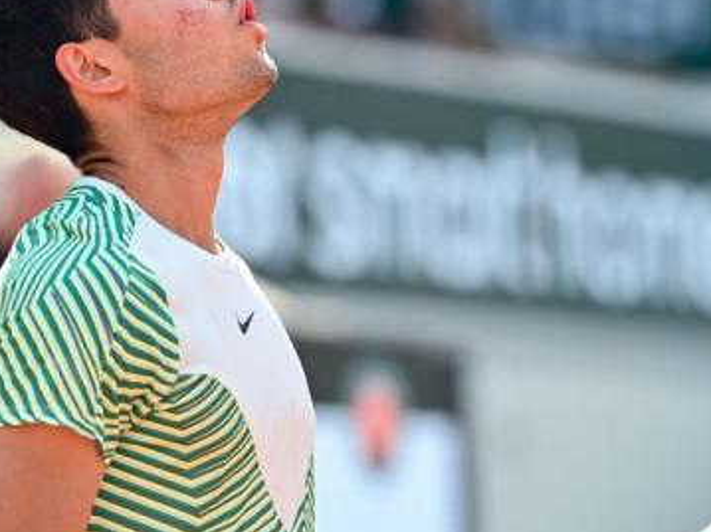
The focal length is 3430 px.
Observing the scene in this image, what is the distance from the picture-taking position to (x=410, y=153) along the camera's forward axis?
15557 mm

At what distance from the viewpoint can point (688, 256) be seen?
56.5 feet

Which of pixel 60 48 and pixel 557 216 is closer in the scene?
pixel 60 48

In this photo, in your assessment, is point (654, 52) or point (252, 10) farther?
point (654, 52)

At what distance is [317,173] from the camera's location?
14807mm

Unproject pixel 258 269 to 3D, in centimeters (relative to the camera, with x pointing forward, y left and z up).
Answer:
(1436, 41, -2)

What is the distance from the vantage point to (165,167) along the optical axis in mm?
3568

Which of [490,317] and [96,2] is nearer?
[96,2]

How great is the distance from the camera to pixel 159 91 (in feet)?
11.7

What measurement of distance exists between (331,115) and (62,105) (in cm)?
1147

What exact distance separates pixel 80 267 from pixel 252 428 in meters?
0.25

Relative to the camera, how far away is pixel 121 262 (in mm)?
3377

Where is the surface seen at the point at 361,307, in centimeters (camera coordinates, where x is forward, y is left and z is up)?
(1510, -3, -18)

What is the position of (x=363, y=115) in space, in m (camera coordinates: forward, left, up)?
(15.27, -0.04, 0.67)

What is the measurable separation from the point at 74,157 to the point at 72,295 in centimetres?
32

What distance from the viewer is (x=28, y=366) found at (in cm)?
329

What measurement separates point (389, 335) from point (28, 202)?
191 centimetres

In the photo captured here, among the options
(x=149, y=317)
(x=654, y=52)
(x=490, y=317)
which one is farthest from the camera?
(x=654, y=52)

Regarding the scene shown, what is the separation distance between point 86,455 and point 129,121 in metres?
0.44

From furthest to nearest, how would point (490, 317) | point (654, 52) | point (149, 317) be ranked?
point (654, 52), point (490, 317), point (149, 317)

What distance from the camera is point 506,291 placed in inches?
633

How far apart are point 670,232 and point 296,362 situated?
13533mm

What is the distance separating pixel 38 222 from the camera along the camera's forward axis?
343 cm
